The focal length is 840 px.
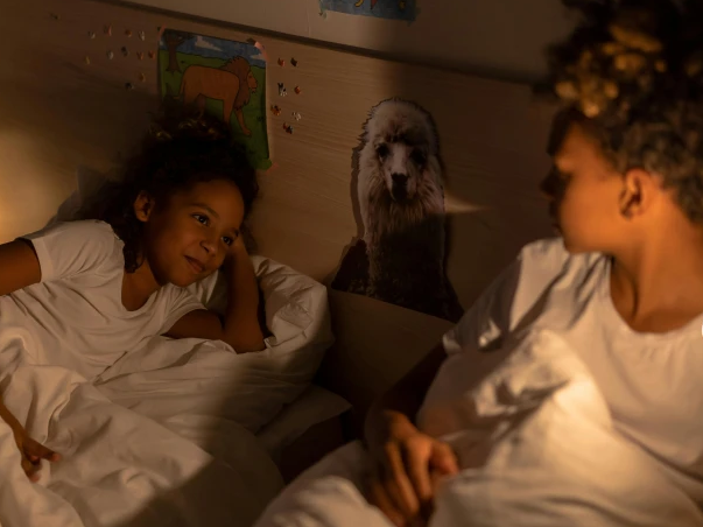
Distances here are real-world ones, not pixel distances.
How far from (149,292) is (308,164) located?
0.37 metres

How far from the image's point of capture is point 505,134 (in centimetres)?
105

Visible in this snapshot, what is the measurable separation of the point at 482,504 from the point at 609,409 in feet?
0.64

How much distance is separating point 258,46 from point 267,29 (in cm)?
3

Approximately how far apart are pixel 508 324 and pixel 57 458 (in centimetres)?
67

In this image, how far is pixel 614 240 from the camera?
2.75 feet

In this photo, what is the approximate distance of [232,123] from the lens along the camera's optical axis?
1385mm

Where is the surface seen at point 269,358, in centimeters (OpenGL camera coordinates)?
(-13, -15, -136)

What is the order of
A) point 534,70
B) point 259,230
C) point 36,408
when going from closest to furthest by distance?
point 534,70
point 36,408
point 259,230

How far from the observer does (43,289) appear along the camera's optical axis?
1389mm

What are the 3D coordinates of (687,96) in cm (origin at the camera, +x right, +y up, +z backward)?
(30, 15, -73)

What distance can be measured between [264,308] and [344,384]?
191 millimetres

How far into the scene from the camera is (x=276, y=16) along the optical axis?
127 cm

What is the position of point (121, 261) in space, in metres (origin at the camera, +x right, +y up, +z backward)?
(-0.39, 0.00, -1.42)

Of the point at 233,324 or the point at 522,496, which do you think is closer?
the point at 522,496

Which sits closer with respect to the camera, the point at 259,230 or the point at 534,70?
the point at 534,70

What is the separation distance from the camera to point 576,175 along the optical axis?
0.82 metres

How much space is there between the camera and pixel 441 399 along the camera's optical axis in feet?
3.10

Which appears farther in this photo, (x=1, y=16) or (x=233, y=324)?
(x=1, y=16)

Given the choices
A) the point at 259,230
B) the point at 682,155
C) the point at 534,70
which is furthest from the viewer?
the point at 259,230

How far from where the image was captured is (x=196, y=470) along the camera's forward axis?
115 cm

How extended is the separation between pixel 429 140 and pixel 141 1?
641 mm

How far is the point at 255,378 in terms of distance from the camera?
53.1 inches
